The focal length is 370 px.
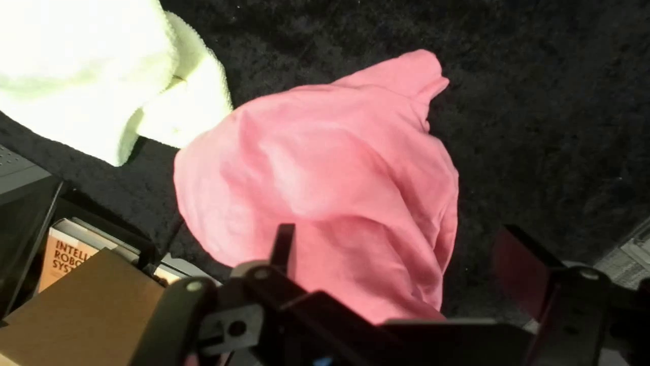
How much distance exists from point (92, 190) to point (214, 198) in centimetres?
16.9

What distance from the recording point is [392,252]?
0.803 ft

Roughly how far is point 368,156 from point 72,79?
18.7cm

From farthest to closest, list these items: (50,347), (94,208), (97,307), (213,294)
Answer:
(94,208), (97,307), (50,347), (213,294)

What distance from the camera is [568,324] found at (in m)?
0.09

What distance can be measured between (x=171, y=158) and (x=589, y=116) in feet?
0.98

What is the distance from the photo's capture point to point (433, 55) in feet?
0.72

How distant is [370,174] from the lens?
9.48 inches

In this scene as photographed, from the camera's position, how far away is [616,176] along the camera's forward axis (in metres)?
0.25

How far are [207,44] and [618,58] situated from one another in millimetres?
263

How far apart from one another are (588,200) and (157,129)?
30.6 cm

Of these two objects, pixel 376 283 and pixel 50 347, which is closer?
pixel 376 283

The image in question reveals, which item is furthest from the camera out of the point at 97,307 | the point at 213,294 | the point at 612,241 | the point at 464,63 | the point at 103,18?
the point at 97,307

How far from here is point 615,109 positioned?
235mm

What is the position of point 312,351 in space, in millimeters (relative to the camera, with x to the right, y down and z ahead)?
(-4, 43, 96)

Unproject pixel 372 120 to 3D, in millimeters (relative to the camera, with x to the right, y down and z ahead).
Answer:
(29, -40, 230)

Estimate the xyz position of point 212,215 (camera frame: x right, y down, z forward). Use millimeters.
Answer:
(-68, 18, 223)

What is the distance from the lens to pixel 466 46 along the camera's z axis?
23.6 cm

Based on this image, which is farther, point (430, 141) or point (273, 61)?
point (273, 61)

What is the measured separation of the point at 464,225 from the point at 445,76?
0.358 ft

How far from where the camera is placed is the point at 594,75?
231 mm

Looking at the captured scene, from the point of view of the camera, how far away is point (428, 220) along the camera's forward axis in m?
0.25
